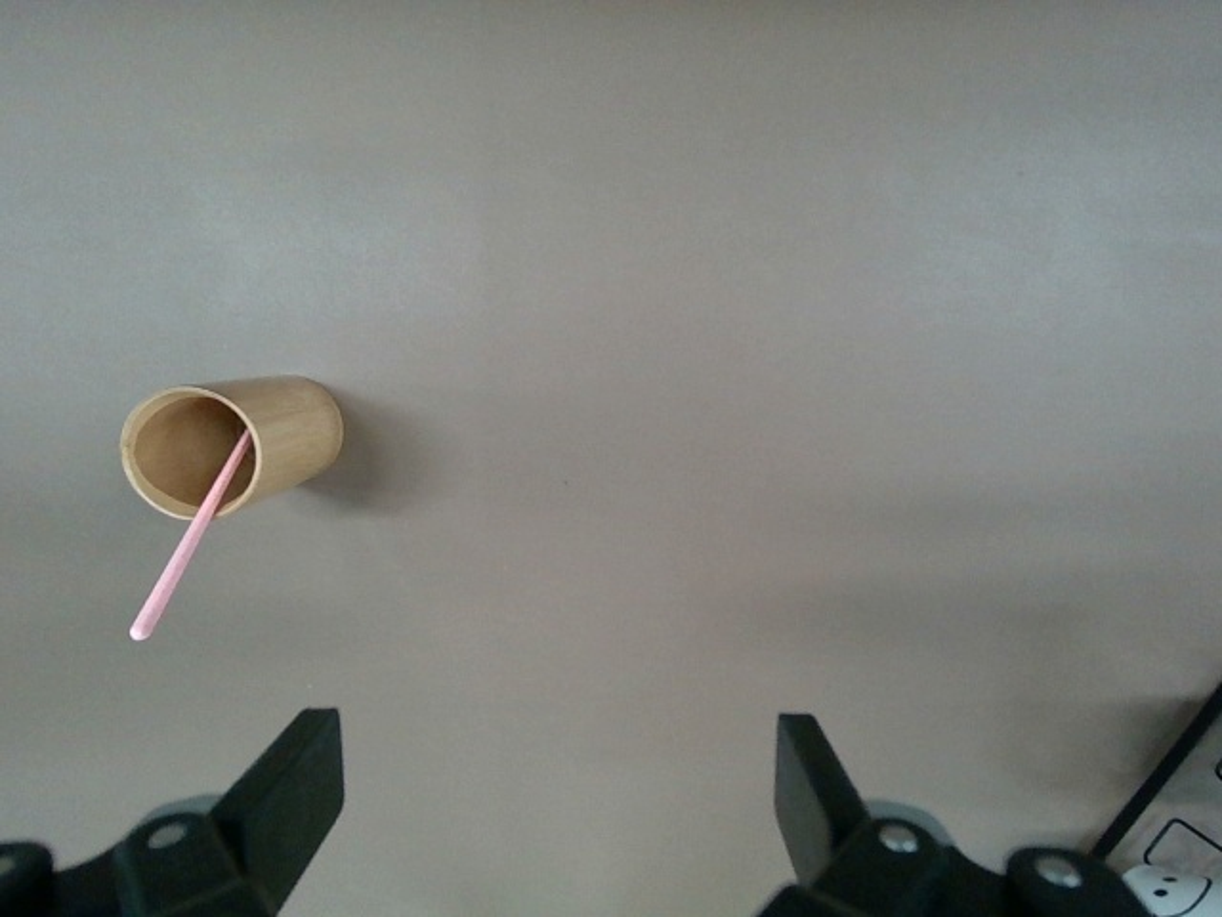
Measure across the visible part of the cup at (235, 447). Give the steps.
Actual span ≈ 13.7 cm
Edges: (123, 460), (342, 435)
Span in the image = √((342 - 123)² + (460 - 435)²) = 220 px
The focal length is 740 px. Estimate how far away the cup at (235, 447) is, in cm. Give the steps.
Distance from the camera = focal length × actual span / span in the image = 740 × 13.7 / 220 = 46.1 cm
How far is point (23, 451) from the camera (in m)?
0.56
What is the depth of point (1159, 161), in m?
0.50
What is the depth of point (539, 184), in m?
0.51
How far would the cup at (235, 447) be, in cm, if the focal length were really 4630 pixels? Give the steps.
Distance from the camera = focal length × actual span / span in the image = 4630 × 13.7 / 220 = 288.3 cm
